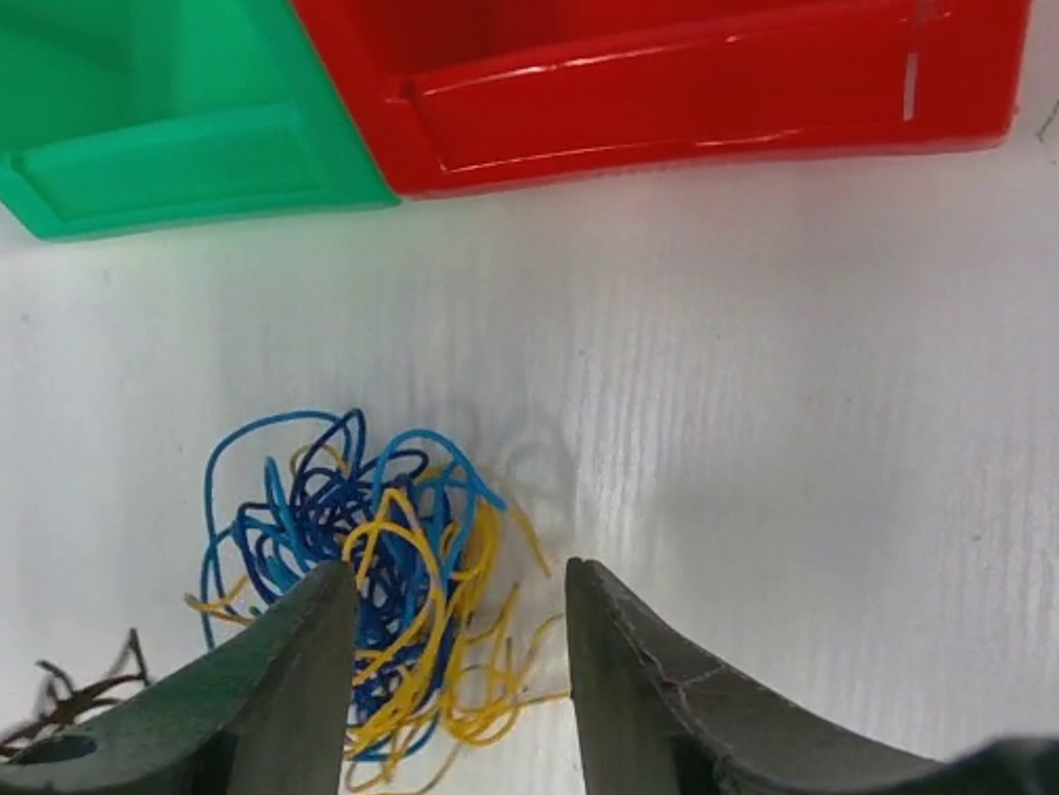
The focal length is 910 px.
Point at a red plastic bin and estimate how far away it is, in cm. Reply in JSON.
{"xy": [523, 72], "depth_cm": 17.0}
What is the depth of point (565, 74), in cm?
16.7
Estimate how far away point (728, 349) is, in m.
0.201
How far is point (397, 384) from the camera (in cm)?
24.3
